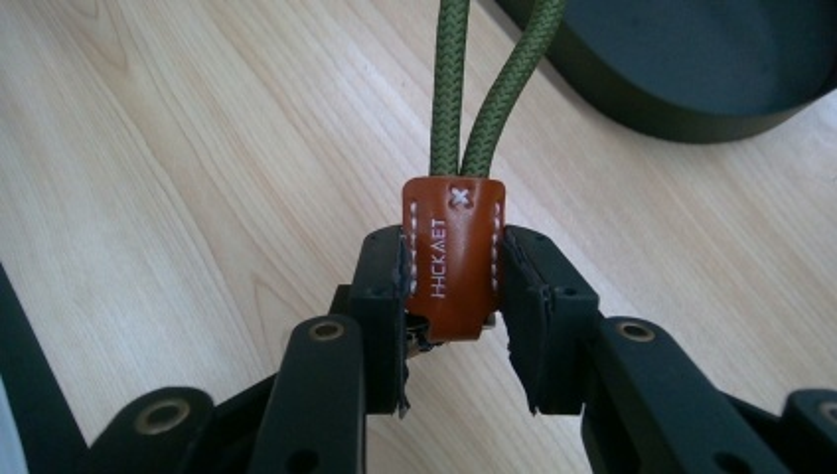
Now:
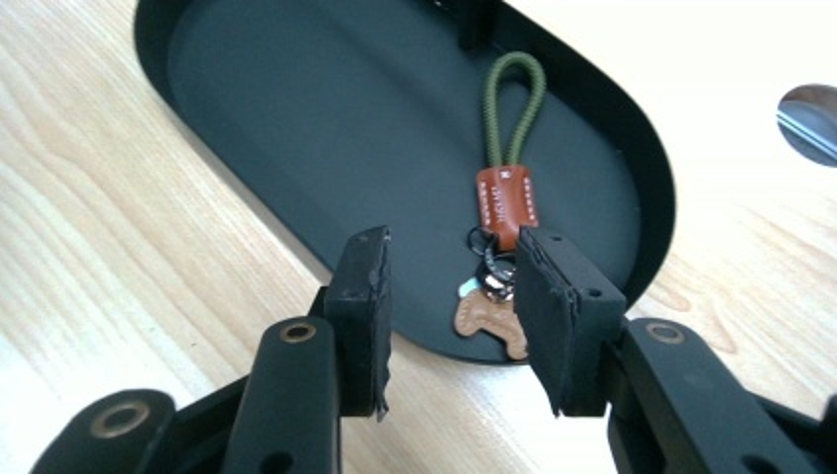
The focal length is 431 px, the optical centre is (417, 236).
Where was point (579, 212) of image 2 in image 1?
[776, 28]
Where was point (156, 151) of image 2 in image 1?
out of view
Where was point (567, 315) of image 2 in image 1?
on the gripper
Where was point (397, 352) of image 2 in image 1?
[588, 119]
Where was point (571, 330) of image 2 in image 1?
on the gripper
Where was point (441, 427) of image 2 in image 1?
[621, 184]
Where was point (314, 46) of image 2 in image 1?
out of view
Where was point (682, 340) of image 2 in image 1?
on the gripper
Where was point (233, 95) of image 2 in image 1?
out of view
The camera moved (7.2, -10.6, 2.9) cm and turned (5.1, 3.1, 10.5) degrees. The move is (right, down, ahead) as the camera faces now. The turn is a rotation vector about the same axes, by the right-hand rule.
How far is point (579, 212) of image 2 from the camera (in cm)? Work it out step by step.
Same point in image 1: (776, 28)
Lens distortion: small
With the camera's turn undone = (776, 28) rotated by (-5.1, -3.1, -10.5) degrees = (688, 26)
Disparity in y = 26 − 212 = -186 px
Pixels from centre = 26 − 236 = -210 px
Depth = (focal length × move down − pixels from centre × move ahead) / disparity = (431 × (-10.6) − (-210) × 2.9) / (-186) = (-4568.6 − (-609)) / (-186) = -3959.6 / (-186) = 21.3 cm
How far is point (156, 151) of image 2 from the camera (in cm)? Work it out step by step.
Same point in image 1: out of view, so can't triangulate
Depth by eye ≈ 23.1 cm
